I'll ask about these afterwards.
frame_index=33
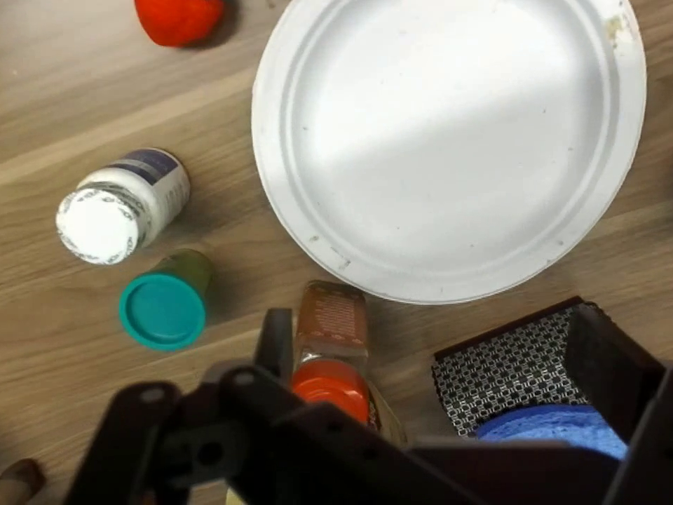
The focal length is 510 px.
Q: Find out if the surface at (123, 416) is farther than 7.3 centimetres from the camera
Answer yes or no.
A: yes
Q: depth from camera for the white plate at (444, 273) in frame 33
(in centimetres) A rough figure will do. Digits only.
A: 33
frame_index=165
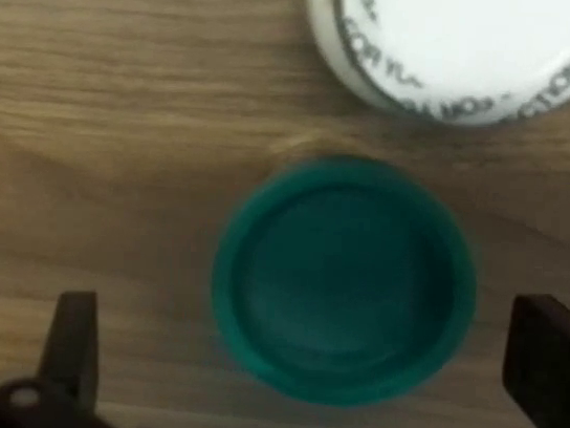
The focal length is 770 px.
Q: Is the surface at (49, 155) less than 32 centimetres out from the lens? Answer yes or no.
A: yes
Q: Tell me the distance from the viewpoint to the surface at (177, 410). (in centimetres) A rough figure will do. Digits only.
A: 22
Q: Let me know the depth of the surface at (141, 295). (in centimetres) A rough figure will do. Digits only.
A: 21
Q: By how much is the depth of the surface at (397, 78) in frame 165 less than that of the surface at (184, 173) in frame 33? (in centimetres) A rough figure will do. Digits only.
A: 20
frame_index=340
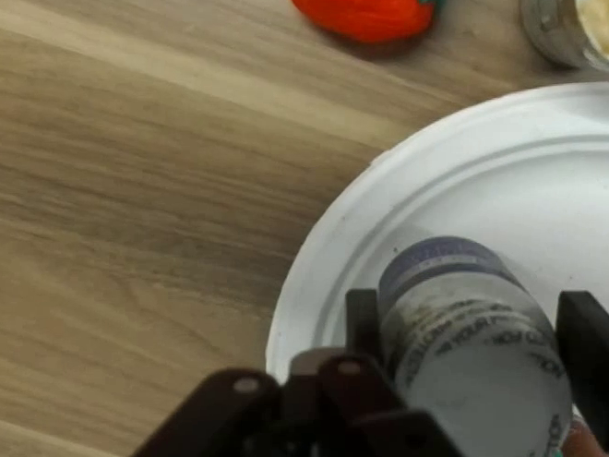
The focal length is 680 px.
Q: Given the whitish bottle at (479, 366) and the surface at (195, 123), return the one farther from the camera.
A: surface at (195, 123)
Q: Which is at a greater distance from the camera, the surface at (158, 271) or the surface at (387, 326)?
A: surface at (158, 271)
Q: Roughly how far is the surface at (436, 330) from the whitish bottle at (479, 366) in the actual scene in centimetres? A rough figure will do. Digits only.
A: 1
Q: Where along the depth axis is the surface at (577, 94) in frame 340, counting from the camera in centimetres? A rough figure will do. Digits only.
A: 20
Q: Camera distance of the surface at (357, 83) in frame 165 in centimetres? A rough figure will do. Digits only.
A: 13
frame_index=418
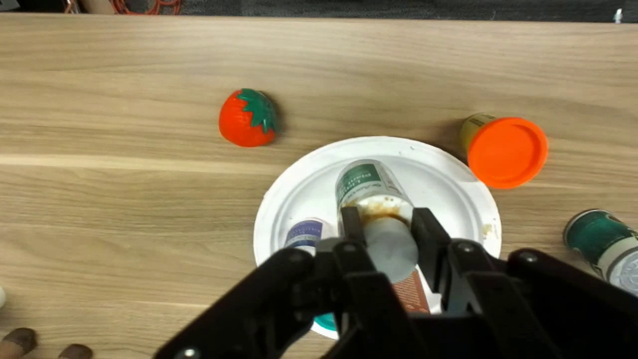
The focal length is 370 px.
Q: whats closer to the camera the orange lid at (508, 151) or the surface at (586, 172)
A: orange lid at (508, 151)
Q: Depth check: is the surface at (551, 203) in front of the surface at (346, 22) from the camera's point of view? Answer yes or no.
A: no
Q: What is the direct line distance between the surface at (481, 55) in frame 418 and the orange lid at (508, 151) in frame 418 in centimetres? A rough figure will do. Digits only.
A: 8
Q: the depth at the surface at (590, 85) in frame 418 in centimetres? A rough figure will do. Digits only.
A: 28
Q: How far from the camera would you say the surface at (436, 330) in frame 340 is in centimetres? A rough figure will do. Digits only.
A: 14
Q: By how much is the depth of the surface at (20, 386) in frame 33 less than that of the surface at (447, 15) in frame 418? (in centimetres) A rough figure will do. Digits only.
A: 87
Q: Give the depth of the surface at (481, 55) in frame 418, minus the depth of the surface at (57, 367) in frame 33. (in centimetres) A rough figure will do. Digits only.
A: -10
